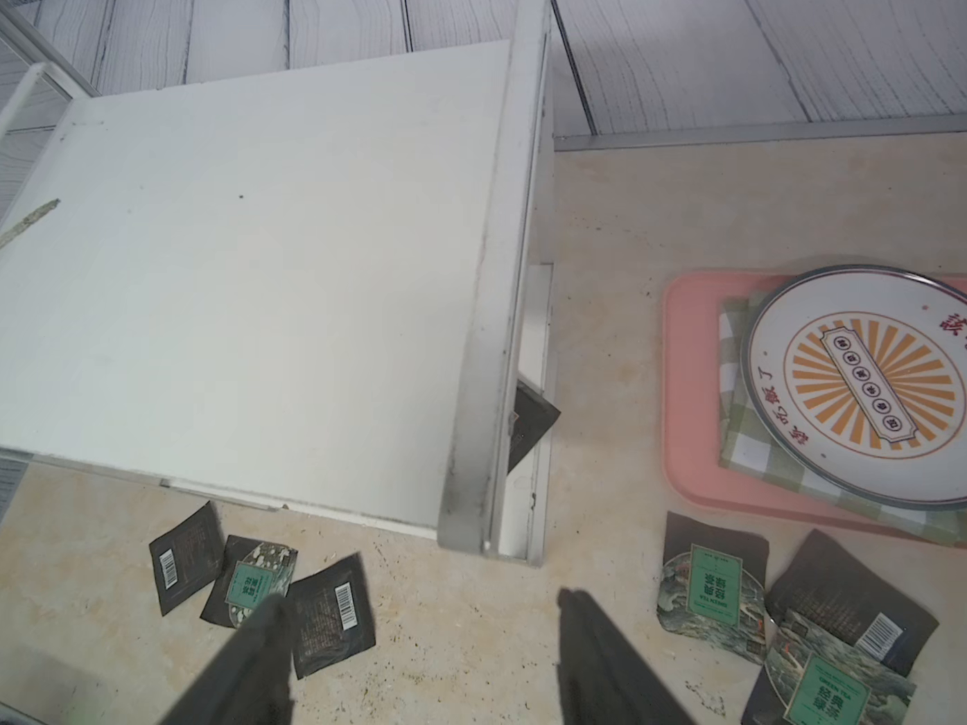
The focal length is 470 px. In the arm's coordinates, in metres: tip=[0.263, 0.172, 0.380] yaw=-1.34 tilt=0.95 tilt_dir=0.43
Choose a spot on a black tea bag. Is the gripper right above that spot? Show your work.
Black tea bag: at (328, 599)
Spot straight below the gripper: (541, 587)
Gap right in the image: about -0.204 m
Gap up in the image: about -0.012 m
Image right, in the arm's axes = (cos(yaw), sin(yaw)) = (cos(-1.34), sin(-1.34)) = (0.229, -0.973)
Image up, in the arm's axes = (-sin(yaw), cos(yaw)) = (0.973, 0.229)
Move = gap right * image right + gap up * image up = -0.204 * (0.229, -0.973) + (-0.012) * (0.973, 0.229) = (-0.058, 0.196) m
Target = tip + move = (0.263, 0.172) + (-0.058, 0.196) = (0.205, 0.368) m
Length of the move = sqrt((-0.058)^2 + 0.196^2) = 0.204 m
Lined up (within 0.02 m)? 0.204 >= 0.02, so no
